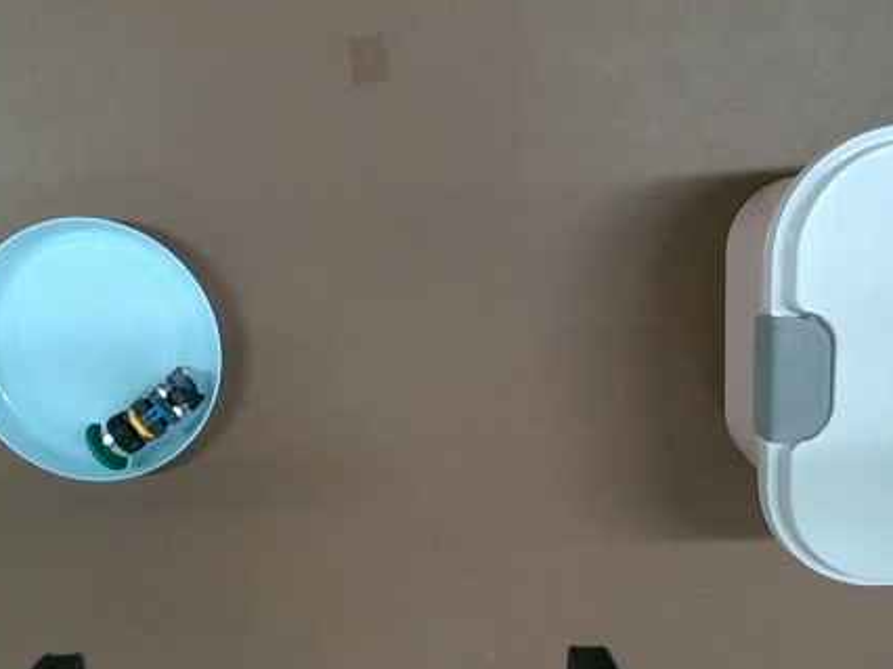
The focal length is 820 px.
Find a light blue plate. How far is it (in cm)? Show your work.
Position in the image: (80, 313)
Opposite edges: (90, 219), (90, 479)
Span in the image = 479 - 219 = 260 px
Physical span ~ 18.2 cm
Depth = focal length * physical span / span in the image = 820 * 18.2 / 260 = 57.4 cm
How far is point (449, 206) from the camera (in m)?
0.544
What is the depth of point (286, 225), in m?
0.552
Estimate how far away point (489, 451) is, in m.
0.576
